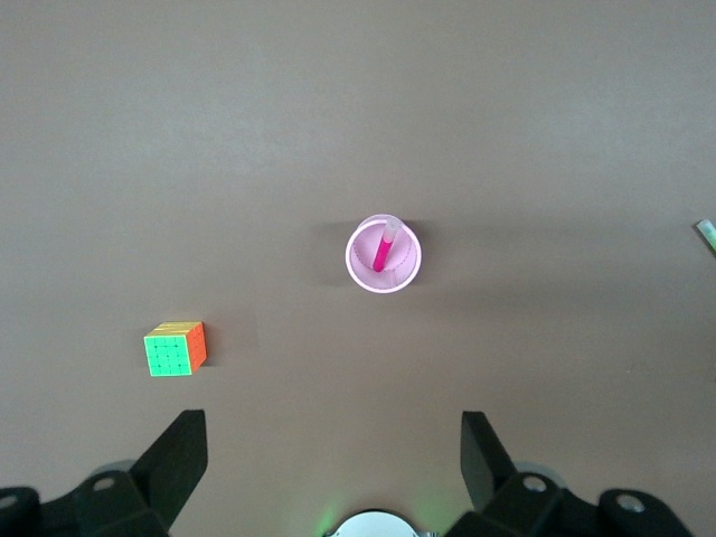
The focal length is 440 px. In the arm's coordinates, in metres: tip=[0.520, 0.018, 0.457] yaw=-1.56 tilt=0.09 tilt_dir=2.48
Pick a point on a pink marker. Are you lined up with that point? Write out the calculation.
Pink marker: pixel (394, 224)
Going straight down, the gripper lands at: (371, 267)
Error right in the picture ≈ 0.032 m
Error up in the picture ≈ 0.064 m
Picture right, in the arm's axes = (cos(yaw), sin(yaw)) = (cos(-1.56), sin(-1.56)) = (0.011, -1.000)
Picture up, in the arm's axes = (-sin(yaw), cos(yaw)) = (1.000, 0.011)
Move = error right * picture right + error up * picture up = 0.032 * (0.011, -1.000) + 0.064 * (1.000, 0.011) = (0.064, -0.031) m
New position = tip + move = (0.520, 0.018) + (0.064, -0.031) = (0.584, -0.013) m
Distance to move = sqrt(0.064^2 + (-0.031)^2) = 0.071 m
Lined up (within 0.02 m)? 0.071 >= 0.02, so no
